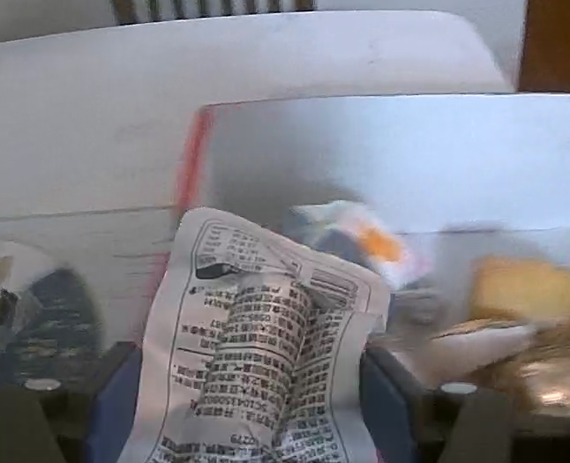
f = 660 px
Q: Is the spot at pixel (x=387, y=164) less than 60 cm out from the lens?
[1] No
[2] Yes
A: 2
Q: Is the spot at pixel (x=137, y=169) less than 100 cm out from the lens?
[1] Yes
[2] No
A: 1
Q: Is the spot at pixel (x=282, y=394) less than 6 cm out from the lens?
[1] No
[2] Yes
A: 1
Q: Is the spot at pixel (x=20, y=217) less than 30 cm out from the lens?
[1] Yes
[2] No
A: 2
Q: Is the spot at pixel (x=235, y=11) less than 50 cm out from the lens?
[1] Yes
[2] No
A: 2
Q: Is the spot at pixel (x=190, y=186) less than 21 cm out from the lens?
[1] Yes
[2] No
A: 2
